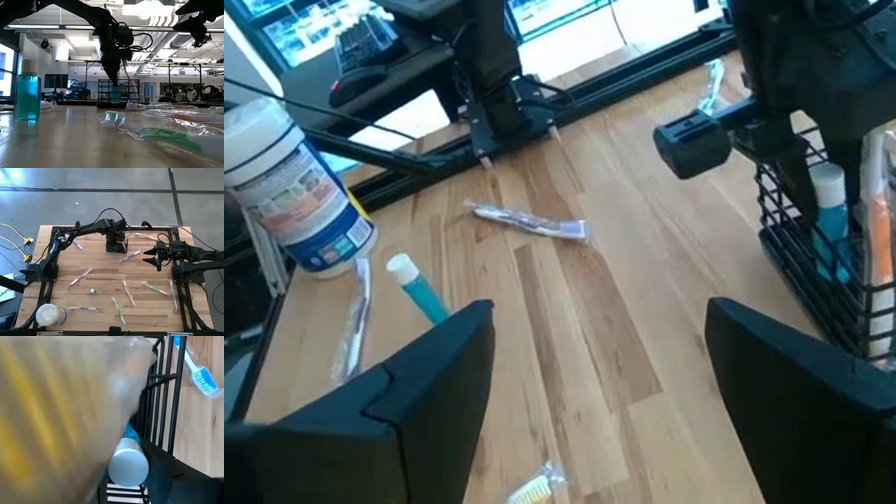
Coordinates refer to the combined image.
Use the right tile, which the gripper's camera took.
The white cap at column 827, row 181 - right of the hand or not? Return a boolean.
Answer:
True
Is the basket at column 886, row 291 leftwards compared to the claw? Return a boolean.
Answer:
False
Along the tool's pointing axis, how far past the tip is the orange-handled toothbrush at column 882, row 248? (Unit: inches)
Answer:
5.6 in.
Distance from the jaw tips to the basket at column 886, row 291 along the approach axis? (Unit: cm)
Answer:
13.8 cm.
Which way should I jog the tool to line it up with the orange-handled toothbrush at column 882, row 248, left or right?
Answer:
Right.
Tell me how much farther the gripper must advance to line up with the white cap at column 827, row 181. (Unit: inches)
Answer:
7.9 in.
